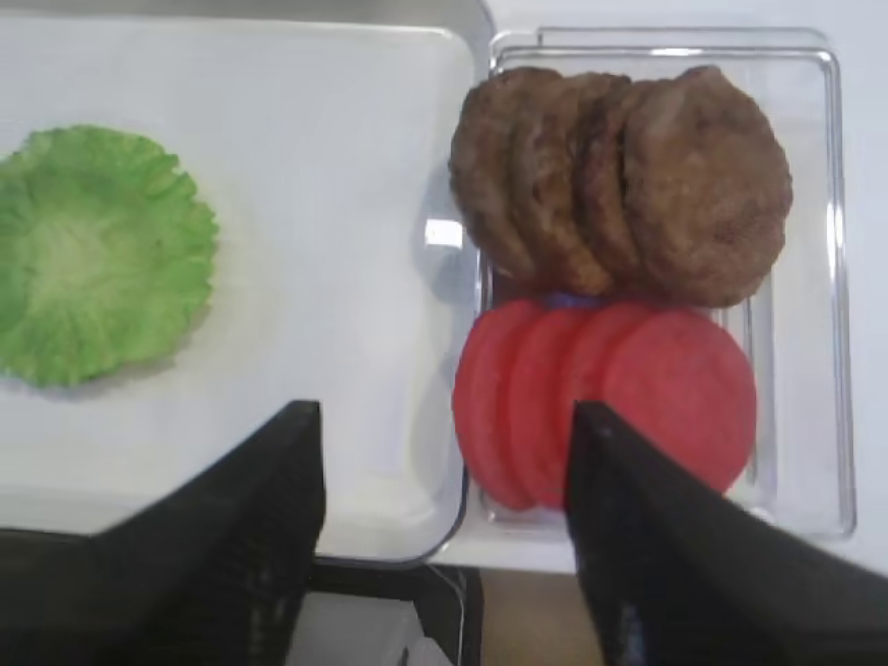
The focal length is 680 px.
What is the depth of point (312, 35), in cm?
32.2
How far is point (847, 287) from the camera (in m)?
0.294
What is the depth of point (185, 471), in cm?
30.1
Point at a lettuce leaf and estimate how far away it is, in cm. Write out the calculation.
Position in the image: (97, 250)
Endpoints: (109, 129), (109, 376)
Size in pixels = 376 - 129 = 247 px
Physical size ≈ 10.7 cm
Distance from the camera = focal length * physical size / size in pixels = 680 * 10.7 / 247 = 29.5 cm
